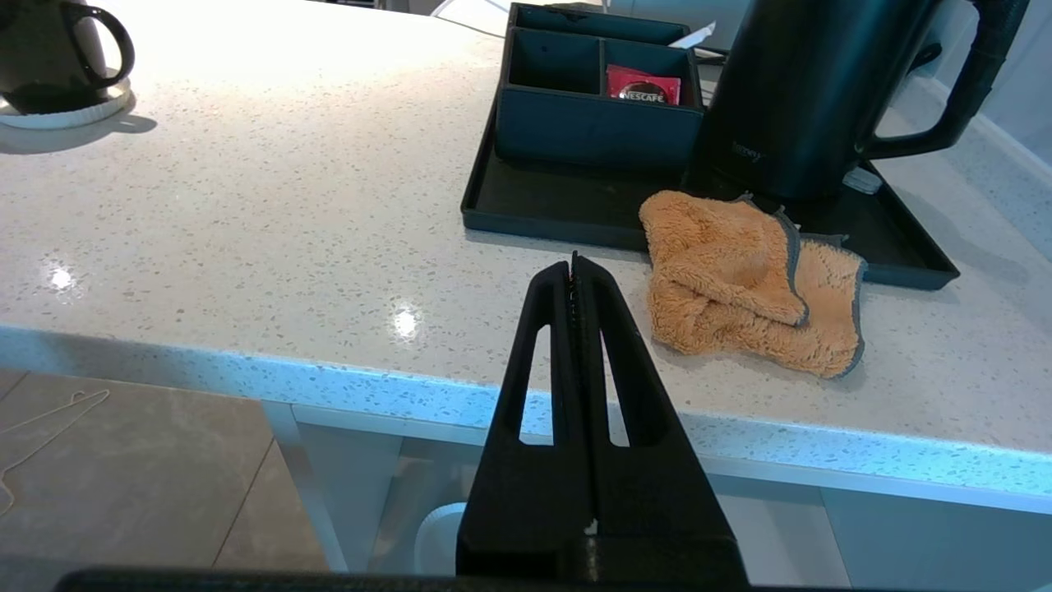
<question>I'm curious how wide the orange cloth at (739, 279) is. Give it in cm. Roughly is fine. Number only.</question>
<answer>12</answer>
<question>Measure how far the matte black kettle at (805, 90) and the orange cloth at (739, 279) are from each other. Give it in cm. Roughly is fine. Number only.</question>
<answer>19</answer>
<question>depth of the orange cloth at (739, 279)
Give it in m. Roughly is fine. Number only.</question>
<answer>0.29</answer>
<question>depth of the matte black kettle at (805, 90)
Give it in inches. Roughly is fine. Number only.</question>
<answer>15</answer>
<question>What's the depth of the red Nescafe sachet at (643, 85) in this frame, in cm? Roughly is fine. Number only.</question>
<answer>44</answer>
